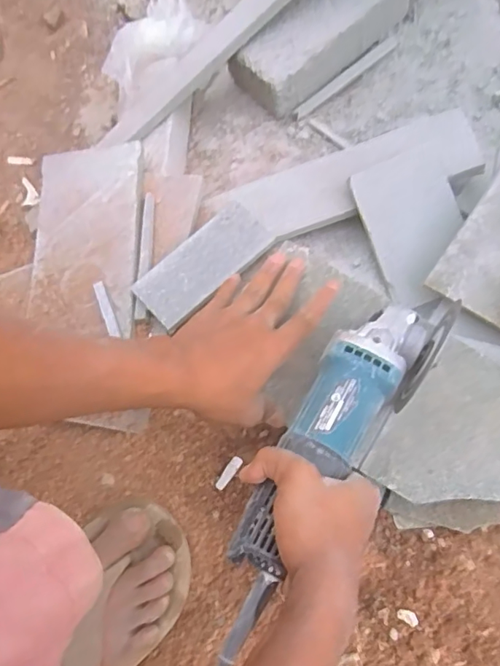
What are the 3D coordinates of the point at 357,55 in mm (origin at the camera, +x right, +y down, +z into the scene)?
(127, -330, 682)

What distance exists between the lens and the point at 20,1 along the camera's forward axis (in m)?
0.85

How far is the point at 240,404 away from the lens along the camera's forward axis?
1.372 feet

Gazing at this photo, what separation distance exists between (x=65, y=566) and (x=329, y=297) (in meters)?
0.37

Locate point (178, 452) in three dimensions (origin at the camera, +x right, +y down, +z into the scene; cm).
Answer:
(-7.4, 12.3, 52.8)

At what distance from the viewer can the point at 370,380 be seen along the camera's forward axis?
0.41m

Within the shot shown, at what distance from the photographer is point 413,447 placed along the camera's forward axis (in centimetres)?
47.8

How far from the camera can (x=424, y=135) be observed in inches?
23.10

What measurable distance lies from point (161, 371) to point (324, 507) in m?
0.15

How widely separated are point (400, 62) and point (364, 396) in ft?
1.55

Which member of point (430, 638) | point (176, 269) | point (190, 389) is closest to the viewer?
point (190, 389)

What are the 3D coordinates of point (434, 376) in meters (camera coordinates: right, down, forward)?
(0.168, 0.041, 0.489)

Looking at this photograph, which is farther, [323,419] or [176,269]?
[176,269]

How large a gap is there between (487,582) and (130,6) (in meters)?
0.86

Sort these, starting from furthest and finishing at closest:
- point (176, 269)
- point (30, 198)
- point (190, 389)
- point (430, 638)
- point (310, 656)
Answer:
point (30, 198), point (176, 269), point (430, 638), point (190, 389), point (310, 656)

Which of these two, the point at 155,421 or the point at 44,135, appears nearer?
the point at 155,421

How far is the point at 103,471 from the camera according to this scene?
0.53m

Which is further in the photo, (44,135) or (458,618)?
(44,135)

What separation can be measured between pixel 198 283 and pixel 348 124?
28.5 centimetres

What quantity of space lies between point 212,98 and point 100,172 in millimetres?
193

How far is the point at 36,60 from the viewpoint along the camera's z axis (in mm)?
820

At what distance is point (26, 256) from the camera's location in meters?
0.69

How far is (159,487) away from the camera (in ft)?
1.70
